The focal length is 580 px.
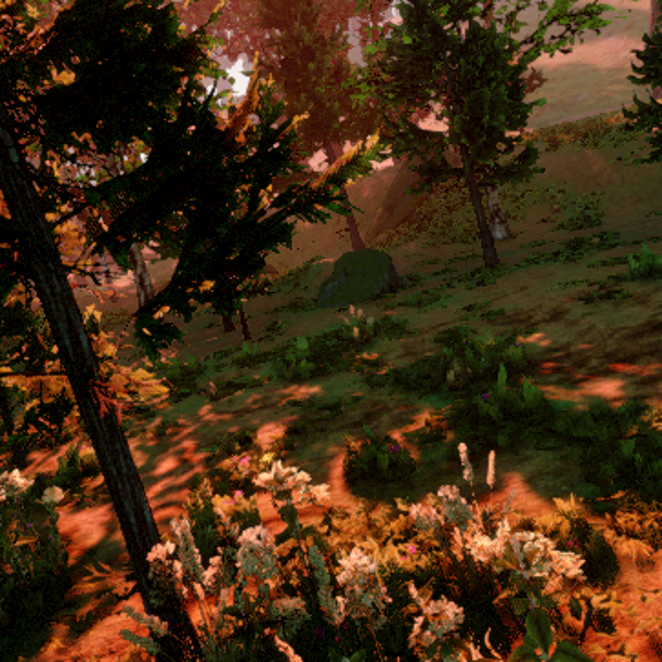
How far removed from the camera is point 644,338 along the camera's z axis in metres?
7.55

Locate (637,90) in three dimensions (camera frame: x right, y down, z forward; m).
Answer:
(21.93, -17.36, 41.68)

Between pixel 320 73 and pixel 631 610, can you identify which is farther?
pixel 320 73

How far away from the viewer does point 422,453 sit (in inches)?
235

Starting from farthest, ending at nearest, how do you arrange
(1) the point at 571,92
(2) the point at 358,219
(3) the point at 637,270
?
(1) the point at 571,92
(2) the point at 358,219
(3) the point at 637,270

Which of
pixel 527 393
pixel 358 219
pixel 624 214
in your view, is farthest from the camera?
pixel 358 219

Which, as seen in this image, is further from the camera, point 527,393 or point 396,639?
point 527,393

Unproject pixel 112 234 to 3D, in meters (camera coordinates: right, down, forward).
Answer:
(-1.24, -0.55, 3.23)

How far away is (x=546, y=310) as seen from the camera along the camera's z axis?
1028 centimetres

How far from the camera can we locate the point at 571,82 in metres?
48.5

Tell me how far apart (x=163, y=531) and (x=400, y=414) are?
3049 millimetres

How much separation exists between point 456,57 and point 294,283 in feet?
30.9

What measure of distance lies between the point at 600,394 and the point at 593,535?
9.36 feet

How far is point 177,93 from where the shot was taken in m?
3.86

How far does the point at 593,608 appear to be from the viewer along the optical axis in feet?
10.8

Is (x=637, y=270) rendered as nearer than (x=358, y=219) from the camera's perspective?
Yes

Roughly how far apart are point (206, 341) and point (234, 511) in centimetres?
1221

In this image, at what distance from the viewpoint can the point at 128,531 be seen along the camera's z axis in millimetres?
3439

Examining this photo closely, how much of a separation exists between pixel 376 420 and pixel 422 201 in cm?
2504

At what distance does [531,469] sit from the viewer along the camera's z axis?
5.04 metres

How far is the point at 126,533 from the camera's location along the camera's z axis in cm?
345

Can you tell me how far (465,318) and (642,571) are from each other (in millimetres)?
7977

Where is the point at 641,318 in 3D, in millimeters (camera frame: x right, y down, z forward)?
(4391, -201, 8426)
